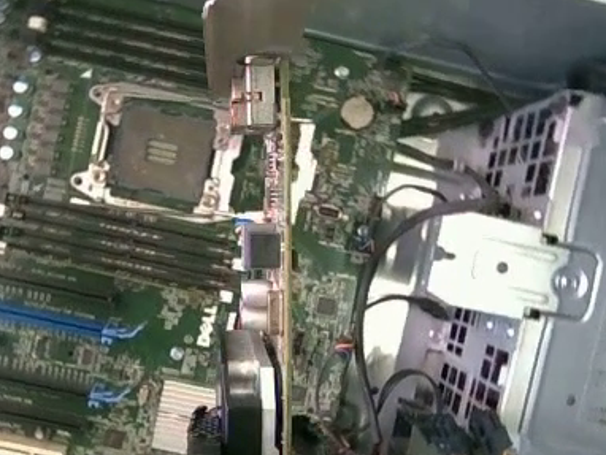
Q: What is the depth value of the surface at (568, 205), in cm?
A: About 34.1 cm.
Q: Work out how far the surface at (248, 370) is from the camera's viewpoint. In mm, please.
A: About 139 mm.
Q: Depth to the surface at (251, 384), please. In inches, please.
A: About 5.4 in.
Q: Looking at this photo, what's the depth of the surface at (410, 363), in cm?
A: About 42.4 cm.
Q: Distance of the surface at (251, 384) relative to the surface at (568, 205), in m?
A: About 0.256 m.
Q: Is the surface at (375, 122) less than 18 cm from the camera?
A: Nope.
